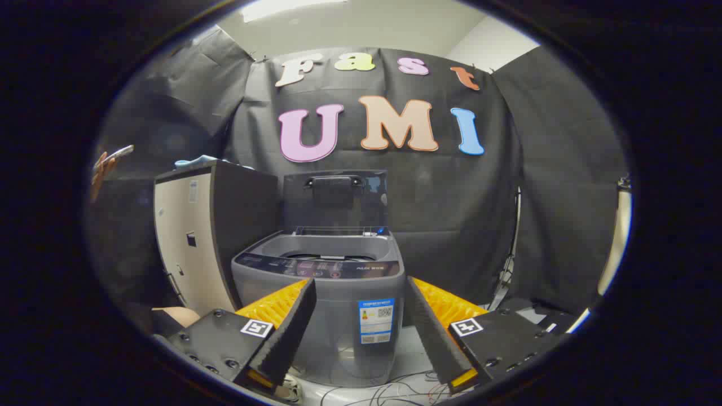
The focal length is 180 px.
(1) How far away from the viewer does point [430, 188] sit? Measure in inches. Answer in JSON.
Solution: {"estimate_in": 29.2}
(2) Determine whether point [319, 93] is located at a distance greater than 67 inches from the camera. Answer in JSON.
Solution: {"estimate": false}
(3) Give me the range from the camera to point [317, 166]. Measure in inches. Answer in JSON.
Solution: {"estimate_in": 28.5}
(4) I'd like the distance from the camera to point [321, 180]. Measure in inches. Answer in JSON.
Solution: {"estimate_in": 22.4}
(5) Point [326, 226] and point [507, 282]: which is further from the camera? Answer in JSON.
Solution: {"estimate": "point [507, 282]"}
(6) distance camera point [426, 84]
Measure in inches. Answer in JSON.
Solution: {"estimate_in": 27.1}
